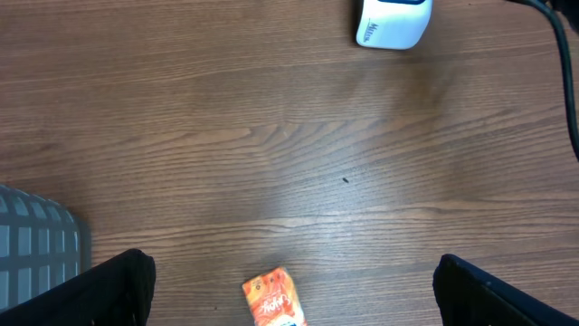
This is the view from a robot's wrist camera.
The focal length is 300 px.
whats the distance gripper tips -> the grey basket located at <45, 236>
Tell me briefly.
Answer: Around 27.7 cm to the grey basket.
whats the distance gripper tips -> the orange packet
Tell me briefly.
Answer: Around 25.0 cm to the orange packet.
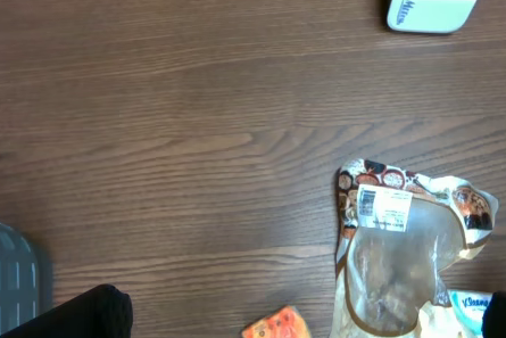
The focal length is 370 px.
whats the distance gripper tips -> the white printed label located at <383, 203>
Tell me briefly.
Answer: Around 24.2 cm to the white printed label located at <383, 203>.
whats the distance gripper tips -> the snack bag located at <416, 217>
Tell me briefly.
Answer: Around 23.7 cm to the snack bag located at <416, 217>.
